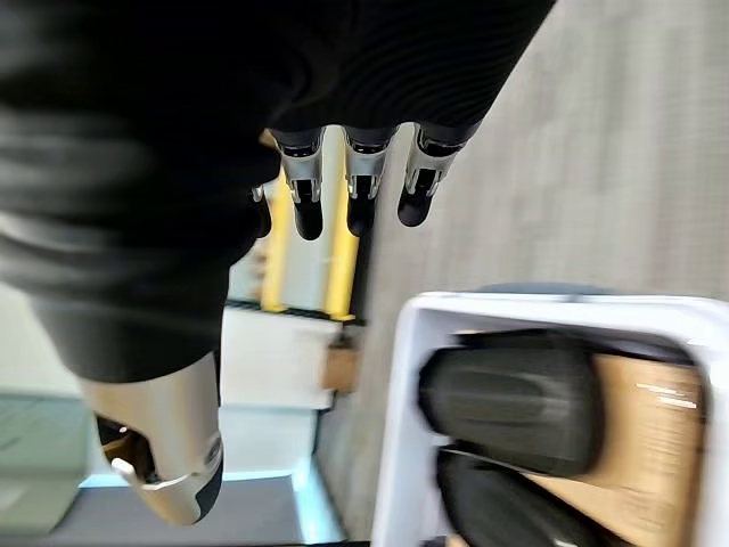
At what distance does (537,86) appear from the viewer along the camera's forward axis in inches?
32.42

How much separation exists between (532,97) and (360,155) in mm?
910

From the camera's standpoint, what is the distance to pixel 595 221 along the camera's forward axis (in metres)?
0.696

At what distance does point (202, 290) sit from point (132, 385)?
0.021m

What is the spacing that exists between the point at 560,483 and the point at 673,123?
2.021ft

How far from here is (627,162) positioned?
649mm

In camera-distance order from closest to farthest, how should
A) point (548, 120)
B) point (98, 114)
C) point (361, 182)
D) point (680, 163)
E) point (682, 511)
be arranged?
1. point (98, 114)
2. point (361, 182)
3. point (682, 511)
4. point (680, 163)
5. point (548, 120)

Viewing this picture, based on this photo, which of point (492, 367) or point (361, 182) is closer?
point (361, 182)

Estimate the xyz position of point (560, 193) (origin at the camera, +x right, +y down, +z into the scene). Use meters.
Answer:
(0.453, -0.207, 0.765)

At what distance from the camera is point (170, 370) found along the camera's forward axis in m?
0.064

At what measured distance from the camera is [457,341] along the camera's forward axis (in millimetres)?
468

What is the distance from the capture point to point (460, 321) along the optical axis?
46.4cm

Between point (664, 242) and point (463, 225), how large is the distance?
0.504m

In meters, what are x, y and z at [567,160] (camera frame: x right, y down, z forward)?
(0.460, -0.273, 0.754)

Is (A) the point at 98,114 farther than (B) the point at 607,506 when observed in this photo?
No

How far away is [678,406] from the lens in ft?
0.814

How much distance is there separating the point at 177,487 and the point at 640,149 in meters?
0.828

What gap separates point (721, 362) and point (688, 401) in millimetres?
49

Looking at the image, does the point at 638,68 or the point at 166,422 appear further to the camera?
the point at 638,68

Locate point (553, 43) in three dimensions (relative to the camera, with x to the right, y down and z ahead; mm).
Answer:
(450, -540, 786)

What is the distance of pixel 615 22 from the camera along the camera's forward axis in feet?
2.189

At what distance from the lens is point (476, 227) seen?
39.04 inches

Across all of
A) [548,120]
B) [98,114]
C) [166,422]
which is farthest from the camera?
[548,120]
